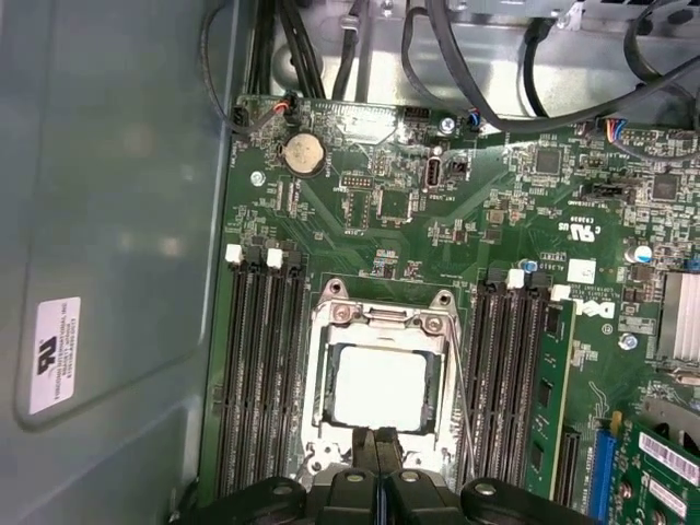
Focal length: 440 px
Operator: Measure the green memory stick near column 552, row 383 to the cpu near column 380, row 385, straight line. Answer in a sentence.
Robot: The straight-line distance between the green memory stick near column 552, row 383 and the cpu near column 380, row 385 is 3.1 in.
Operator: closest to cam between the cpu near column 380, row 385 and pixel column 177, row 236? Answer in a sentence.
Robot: When the cpu near column 380, row 385 and pixel column 177, row 236 are compared by distance to the camera, the closer is pixel column 177, row 236.
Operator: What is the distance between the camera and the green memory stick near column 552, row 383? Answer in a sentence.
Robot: The camera's distance to the green memory stick near column 552, row 383 comes out to 7.7 in.
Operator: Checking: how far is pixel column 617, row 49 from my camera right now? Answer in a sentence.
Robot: The camera sees pixel column 617, row 49 at a depth of 8.9 in.
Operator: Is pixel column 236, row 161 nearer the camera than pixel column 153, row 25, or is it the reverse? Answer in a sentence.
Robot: Of pixel column 153, row 25 and pixel column 236, row 161, the one nearer the lens is pixel column 153, row 25.
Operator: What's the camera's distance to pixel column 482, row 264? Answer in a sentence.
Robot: Pixel column 482, row 264 lies at roughly 8.6 in from the camera.
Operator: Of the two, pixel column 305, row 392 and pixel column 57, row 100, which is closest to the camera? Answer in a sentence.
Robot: Between pixel column 305, row 392 and pixel column 57, row 100, the lens is nearest to pixel column 57, row 100.
